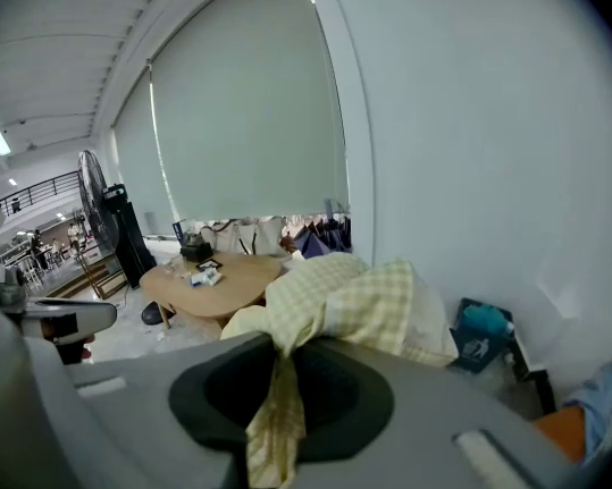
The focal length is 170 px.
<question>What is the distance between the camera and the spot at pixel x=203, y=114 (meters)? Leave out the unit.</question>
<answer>0.934</answer>
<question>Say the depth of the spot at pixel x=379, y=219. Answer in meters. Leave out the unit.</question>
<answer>0.681</answer>
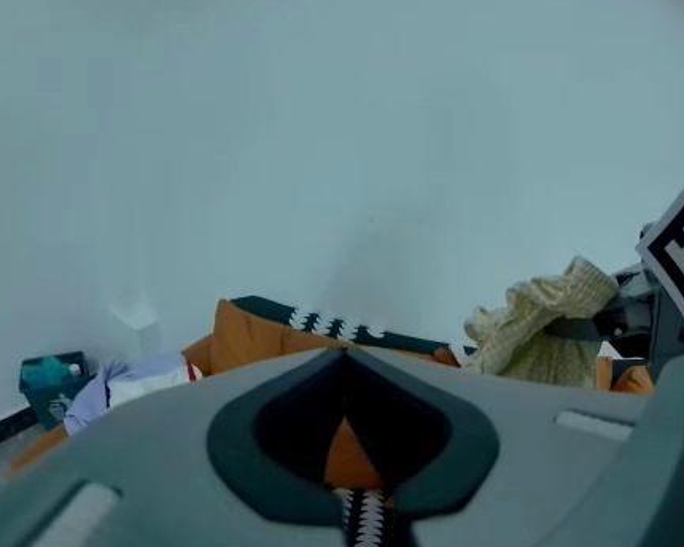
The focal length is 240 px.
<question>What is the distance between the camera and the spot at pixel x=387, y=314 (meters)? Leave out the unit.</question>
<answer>0.629</answer>
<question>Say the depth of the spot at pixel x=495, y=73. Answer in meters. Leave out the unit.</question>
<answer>0.417</answer>
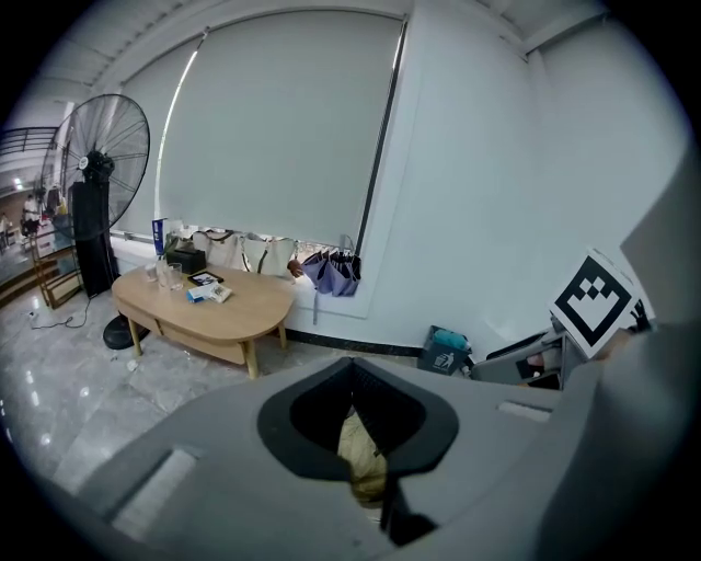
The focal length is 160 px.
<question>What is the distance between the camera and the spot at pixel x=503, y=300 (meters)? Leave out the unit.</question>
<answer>0.899</answer>
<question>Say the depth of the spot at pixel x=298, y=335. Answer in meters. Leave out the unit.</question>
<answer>1.008</answer>
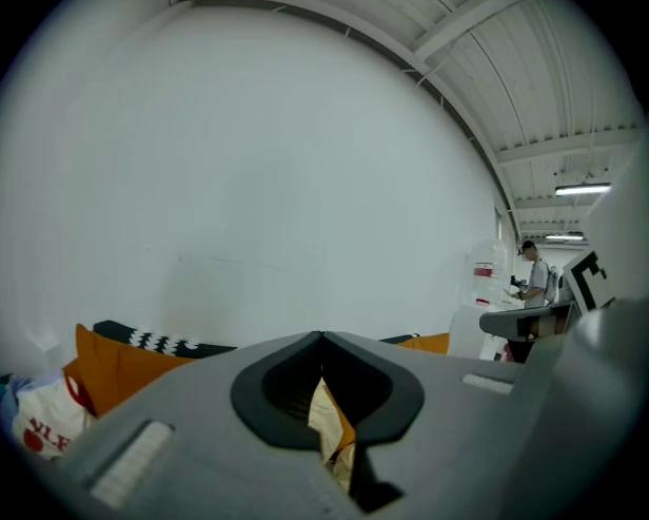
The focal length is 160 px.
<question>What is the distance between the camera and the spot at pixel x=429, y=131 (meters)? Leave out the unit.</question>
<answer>0.886</answer>
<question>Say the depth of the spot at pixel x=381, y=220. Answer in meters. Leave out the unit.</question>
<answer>0.688</answer>
